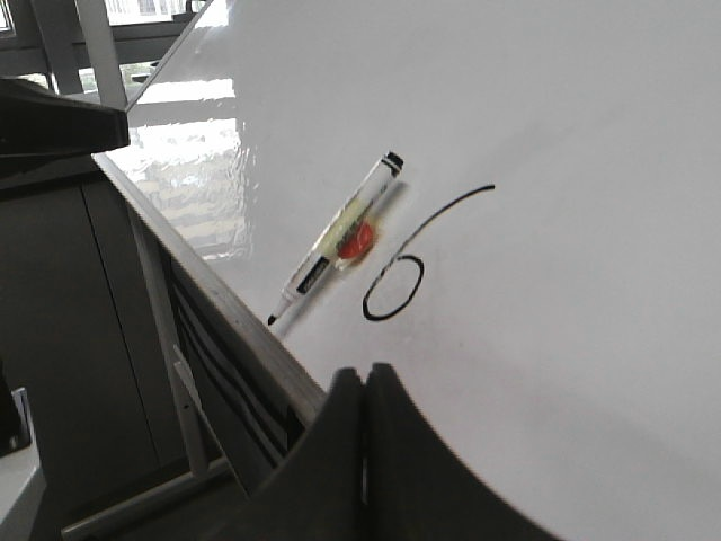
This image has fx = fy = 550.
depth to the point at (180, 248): 534 millimeters
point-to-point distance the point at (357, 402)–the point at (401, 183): 290 millimeters
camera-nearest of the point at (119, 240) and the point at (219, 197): the point at (219, 197)
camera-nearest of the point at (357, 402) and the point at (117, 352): the point at (357, 402)
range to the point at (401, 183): 373 millimeters
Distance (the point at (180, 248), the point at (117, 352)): 705 millimeters
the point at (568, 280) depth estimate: 262 millimeters
